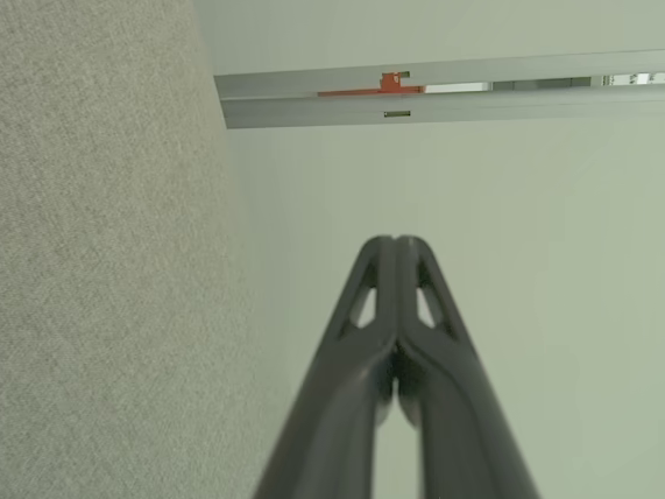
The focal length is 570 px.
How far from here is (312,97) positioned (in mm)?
726

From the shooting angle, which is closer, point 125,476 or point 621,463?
point 125,476

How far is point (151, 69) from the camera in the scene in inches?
12.05

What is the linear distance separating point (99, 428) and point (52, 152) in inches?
4.70

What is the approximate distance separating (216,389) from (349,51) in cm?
46.1

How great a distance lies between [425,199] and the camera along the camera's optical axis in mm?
783

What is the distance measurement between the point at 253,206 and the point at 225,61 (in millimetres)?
212

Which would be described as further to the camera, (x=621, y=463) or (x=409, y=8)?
(x=621, y=463)

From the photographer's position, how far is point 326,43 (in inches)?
26.83

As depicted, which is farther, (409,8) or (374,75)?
(374,75)

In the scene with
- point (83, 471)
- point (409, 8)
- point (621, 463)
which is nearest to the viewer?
point (83, 471)

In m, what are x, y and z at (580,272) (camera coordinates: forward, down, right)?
(0.801, 0.033, 0.362)

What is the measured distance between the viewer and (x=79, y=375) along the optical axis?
0.242m

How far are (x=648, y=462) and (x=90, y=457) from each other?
41.26 inches

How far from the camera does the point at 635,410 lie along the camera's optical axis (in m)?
0.928

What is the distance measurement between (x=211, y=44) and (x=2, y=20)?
1.745ft

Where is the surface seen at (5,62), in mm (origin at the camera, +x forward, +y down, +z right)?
(202, -66, -115)

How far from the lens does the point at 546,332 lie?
870 mm

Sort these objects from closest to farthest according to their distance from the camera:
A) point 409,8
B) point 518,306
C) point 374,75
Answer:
point 409,8, point 374,75, point 518,306

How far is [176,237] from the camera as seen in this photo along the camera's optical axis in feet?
1.080

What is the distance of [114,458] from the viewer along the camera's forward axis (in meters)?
0.265

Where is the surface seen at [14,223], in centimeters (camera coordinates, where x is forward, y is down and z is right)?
(20.6, -0.9, -11.2)

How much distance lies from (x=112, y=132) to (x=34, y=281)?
0.083m
